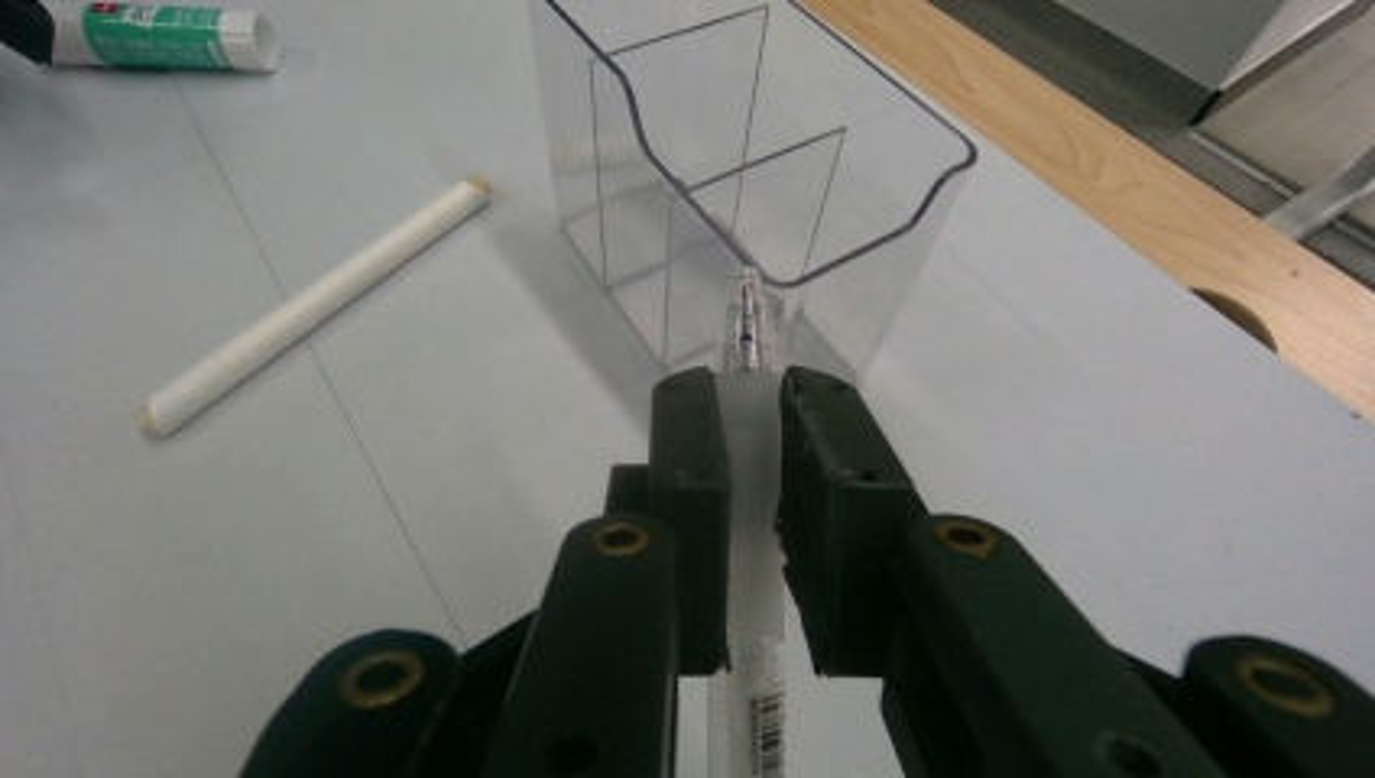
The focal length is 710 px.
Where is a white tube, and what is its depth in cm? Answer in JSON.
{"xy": [215, 374], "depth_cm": 22.6}
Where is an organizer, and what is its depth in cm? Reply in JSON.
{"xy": [695, 124], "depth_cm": 22.9}
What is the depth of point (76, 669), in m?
0.19
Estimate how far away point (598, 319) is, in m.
0.26
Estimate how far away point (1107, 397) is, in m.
0.25
